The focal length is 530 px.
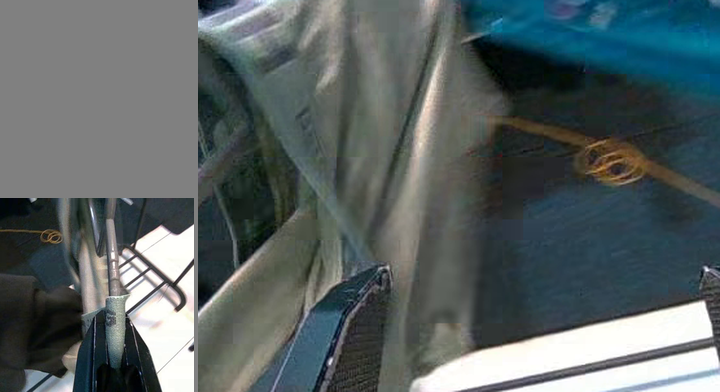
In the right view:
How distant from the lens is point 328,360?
0.266ft

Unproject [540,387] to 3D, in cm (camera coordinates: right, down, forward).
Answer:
(12.7, 29.7, 80.4)

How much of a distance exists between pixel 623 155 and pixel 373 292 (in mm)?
1036

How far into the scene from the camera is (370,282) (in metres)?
0.105

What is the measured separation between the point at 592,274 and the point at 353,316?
2.770 ft

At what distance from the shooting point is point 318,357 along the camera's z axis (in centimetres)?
8.2

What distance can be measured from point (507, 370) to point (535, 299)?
0.430ft

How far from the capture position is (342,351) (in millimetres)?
85

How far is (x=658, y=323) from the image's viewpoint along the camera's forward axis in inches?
31.56

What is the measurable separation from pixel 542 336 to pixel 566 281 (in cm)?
10.8

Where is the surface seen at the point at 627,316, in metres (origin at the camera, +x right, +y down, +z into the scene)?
(0.272, 0.193, 0.826)

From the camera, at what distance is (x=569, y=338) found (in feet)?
2.754

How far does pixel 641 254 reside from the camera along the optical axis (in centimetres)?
87.7

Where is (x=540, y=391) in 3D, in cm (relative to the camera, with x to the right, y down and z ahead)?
(12.7, 30.2, 80.0)

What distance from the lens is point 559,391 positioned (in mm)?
790

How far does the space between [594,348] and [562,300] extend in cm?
10.0

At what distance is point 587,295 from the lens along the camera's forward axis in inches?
34.11
